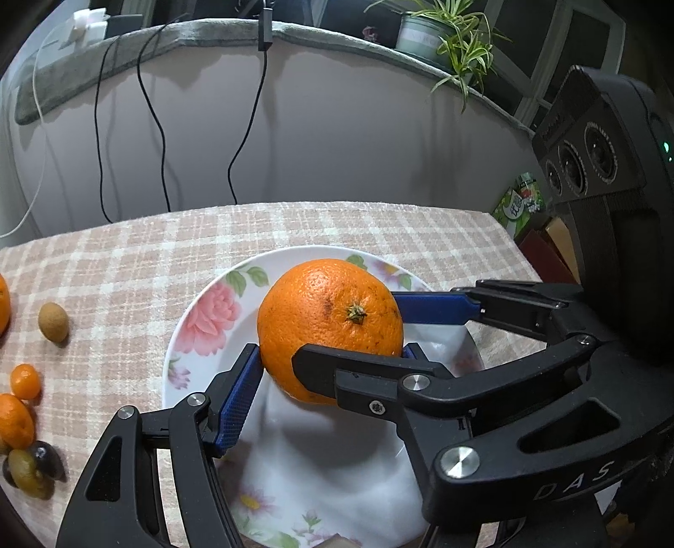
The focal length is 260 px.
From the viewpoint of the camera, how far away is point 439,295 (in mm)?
132

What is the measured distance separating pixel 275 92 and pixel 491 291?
36.4 centimetres

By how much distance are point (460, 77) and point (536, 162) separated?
1.848 feet

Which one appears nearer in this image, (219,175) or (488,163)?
(219,175)

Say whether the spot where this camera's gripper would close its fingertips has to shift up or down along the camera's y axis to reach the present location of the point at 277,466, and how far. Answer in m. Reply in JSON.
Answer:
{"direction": "down", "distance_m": 0.056}

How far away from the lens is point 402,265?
233 millimetres

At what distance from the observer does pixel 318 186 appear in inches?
17.88

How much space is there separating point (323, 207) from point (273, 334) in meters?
0.187

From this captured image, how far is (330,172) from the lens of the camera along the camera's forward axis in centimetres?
43.8

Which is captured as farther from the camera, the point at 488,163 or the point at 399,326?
the point at 488,163

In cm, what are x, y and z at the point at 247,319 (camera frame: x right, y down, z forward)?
(-4.8, 2.2, 14.0)

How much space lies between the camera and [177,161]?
1.034ft

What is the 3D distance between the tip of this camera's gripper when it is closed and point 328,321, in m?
0.036

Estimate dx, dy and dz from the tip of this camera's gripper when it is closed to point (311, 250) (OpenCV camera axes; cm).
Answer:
(-1.4, -5.5, 3.8)

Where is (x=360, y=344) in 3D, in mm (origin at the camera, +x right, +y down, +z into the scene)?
(11, 25, 100)

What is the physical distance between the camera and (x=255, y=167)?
38.1 cm

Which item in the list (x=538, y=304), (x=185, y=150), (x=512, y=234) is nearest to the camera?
(x=538, y=304)

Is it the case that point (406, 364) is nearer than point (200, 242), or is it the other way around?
point (406, 364)

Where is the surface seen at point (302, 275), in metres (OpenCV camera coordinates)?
(-0.013, -0.002, 0.113)

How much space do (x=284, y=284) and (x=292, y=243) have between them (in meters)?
0.110

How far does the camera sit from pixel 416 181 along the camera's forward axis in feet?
1.709

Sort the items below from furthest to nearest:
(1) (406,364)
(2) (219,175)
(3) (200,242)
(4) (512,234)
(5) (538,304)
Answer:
(4) (512,234) > (2) (219,175) > (3) (200,242) > (5) (538,304) > (1) (406,364)

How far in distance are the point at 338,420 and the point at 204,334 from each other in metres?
0.086

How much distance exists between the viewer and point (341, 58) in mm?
273

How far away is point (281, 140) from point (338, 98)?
0.111 m

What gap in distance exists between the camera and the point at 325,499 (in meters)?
0.091

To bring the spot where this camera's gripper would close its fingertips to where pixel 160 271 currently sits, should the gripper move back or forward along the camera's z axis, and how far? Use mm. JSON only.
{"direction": "forward", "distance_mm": 34}
